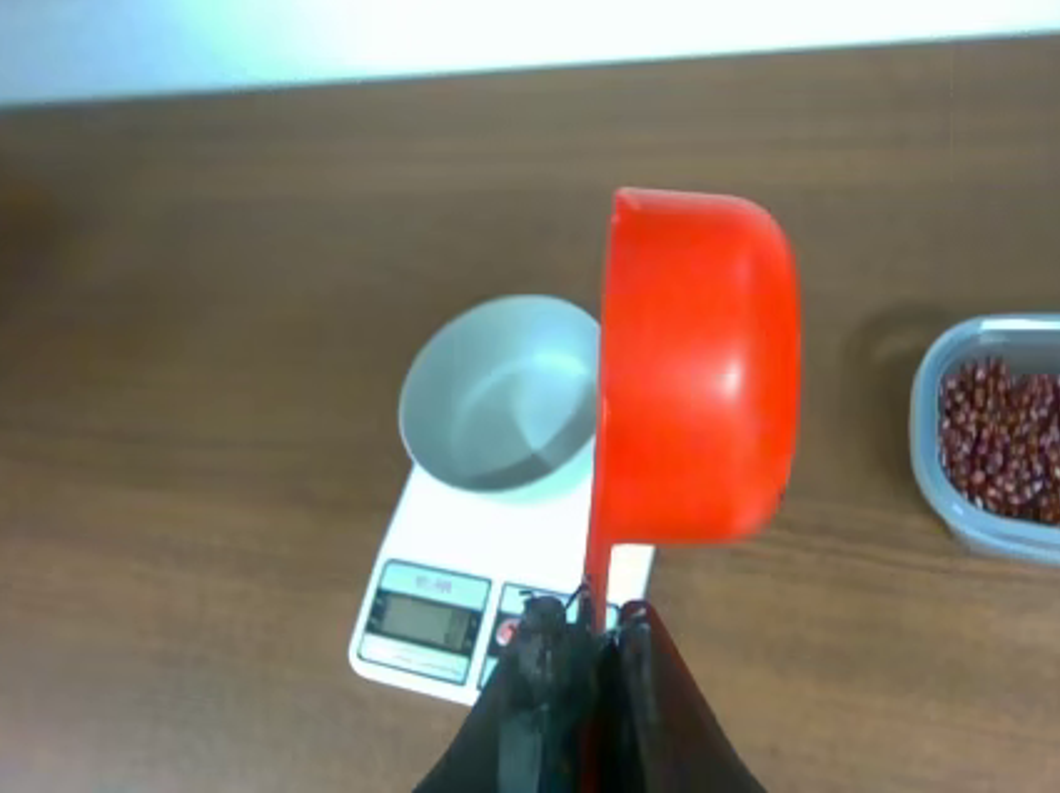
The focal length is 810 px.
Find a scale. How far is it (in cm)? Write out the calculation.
Location: (487, 539)
Opposite edges: (448, 700), (531, 297)
Size in the image = sqrt((531 - 448)**2 + (700 - 297)**2) = 411 px
True size ~ 21.9 cm
Depth = focal length * true size / size in the image = 810 * 21.9 / 411 = 43.2 cm
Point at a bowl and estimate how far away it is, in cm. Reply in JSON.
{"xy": [1046, 342], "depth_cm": 39.4}
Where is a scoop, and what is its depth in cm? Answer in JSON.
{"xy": [742, 417], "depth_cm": 9.6}
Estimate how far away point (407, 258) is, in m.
0.628
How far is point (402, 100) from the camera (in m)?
0.745
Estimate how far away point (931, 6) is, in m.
0.608
